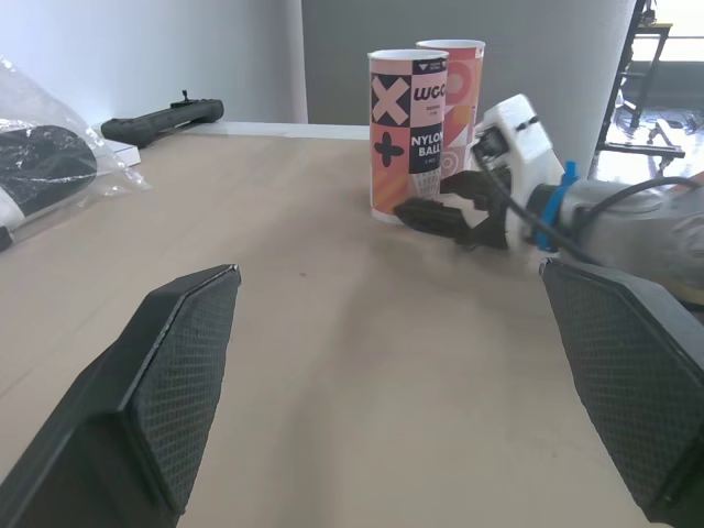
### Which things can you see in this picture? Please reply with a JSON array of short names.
["table", "two patterned cylindrical containers", "robot arm with black gripper", "black gripper jaws in the foreground", "black and white object in clear plastic", "black handheld-looking object", "wall"]

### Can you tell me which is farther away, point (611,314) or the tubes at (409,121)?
The tubes at (409,121)

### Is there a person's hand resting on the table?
No, there is no person's hand on the table.

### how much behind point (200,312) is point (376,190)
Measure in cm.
Approximately 35.8 cm

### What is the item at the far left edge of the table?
A black and white object in clear plastic

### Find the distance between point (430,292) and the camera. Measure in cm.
Approximately 32.2 cm

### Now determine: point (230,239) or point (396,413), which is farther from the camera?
Point (230,239)

